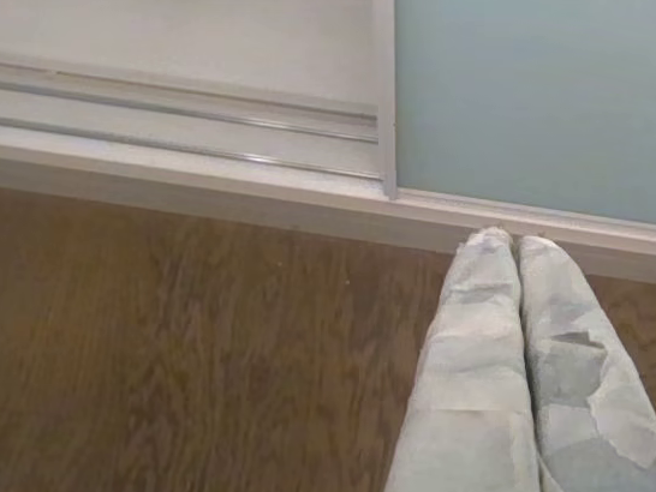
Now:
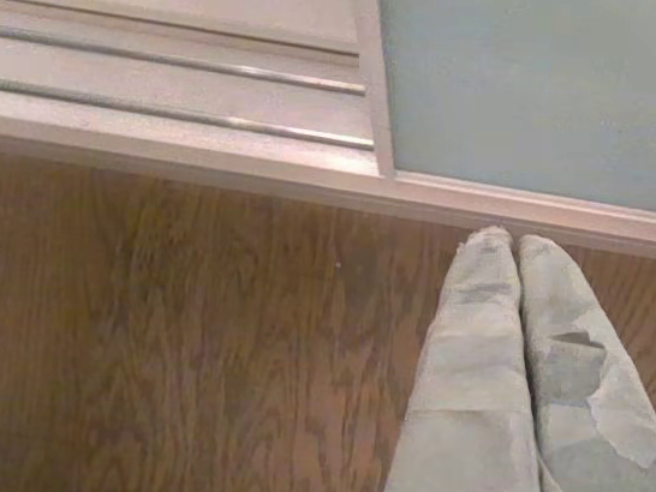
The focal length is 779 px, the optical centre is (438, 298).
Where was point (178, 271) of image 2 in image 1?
[214, 287]
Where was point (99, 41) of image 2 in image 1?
[168, 104]
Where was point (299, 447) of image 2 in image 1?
[312, 428]
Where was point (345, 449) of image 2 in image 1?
[351, 430]
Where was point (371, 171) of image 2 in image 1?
[378, 195]
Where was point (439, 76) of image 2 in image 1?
[431, 70]
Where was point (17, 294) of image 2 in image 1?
[78, 304]
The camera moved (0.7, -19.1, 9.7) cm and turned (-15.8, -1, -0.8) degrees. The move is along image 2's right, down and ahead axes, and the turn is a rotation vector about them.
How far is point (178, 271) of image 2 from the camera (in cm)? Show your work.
Same point in image 1: (214, 287)
Lens distortion: small
Without the rotation = (214, 287) rotated by (15.8, 1, 0.8) degrees = (221, 63)
Shift in y = 63 − 271 = -208 px
Pixels from centre = 63 − 298 = -235 px
Depth = (focal length × move down − pixels from centre × move ahead) ÷ shift = (779 × (-19.1) − (-235) × 9.7) ÷ (-208) = (-14878.9 − (-2279.5)) ÷ (-208) = -12599.4 ÷ (-208) = 60.6 cm
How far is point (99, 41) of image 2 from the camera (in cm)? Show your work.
Same point in image 1: (168, 104)
Lens distortion: small
Without the rotation = (168, 104) rotated by (15.8, 1, 0.8) degrees = (157, -150)
Shift in y = -150 − 41 = -191 px
Pixels from centre = -150 − 298 = -448 px
Depth = (focal length × move down − pixels from centre × move ahead) ÷ shift = (779 × (-19.1) − (-448) × 9.7) ÷ (-191) = (-14878.9 − (-4345.6)) ÷ (-191) = -10533.3 ÷ (-191) = 55.1 cm
